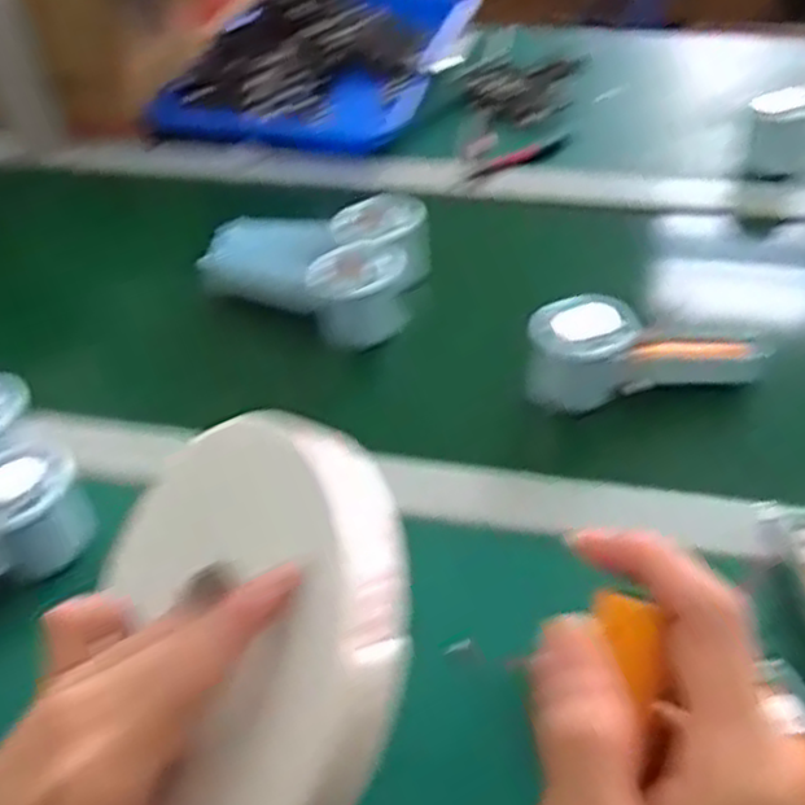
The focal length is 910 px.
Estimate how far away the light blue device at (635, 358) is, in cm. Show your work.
Opposite edges: (524, 388), (766, 344)
Physical size ≈ 16.8 cm
Apparent size = sqrt((766 - 524)^2 + (388 - 344)^2) = 246 px
Depth = focal length * physical size / apparent size = 910 * 16.8 / 246 = 62.1 cm
